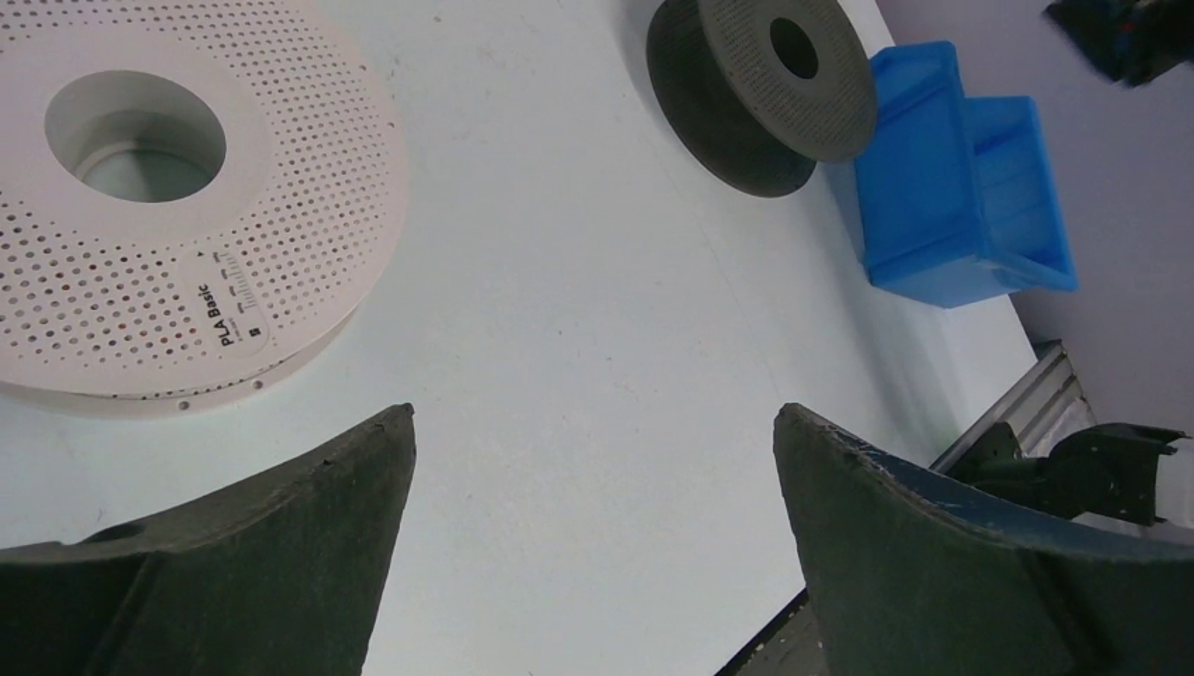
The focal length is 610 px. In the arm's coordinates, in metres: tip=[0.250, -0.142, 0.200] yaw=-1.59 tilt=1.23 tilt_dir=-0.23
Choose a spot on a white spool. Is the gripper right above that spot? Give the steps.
White spool: at (180, 295)
Where the gripper would land: (408, 475)
Offset right in the image ~ -0.104 m
Offset up in the image ~ 0.056 m
Image right, in the arm's axes = (cos(yaw), sin(yaw)) = (cos(-1.59), sin(-1.59)) = (-0.019, -1.000)
Image up, in the arm's axes = (-sin(yaw), cos(yaw)) = (1.000, -0.019)
Move = offset right * image right + offset up * image up = -0.104 * (-0.019, -1.000) + 0.056 * (1.000, -0.019) = (0.058, 0.103) m
Target = tip + move = (0.250, -0.142) + (0.058, 0.103) = (0.308, -0.039) m
Distance to move = sqrt(0.058**2 + 0.103**2) = 0.118 m
Lined up (within 0.02 m)? 0.118 >= 0.02, so no
